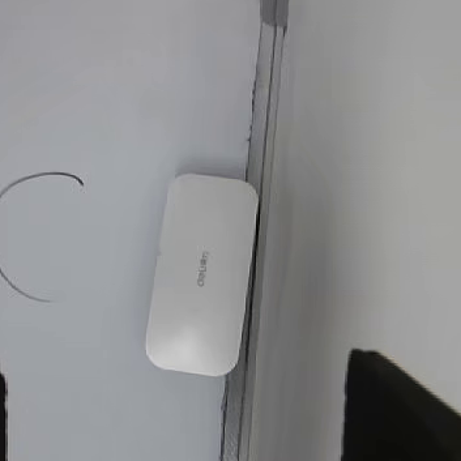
**Question:** How much is the width of the white eraser?
[A] 6 centimeters [B] 31 centimeters [C] 10 centimeters [D] 18 centimeters
**Answer:** A

**Question:** Depth reading at the white eraser?
[A] 9 centimeters [B] 19 centimeters [C] 4 centimeters [D] 42 centimeters
**Answer:** D

**Question:** I'd like the real length of the white eraser, please.
[A] 13 centimeters [B] 26 centimeters [C] 7 centimeters
**Answer:** A

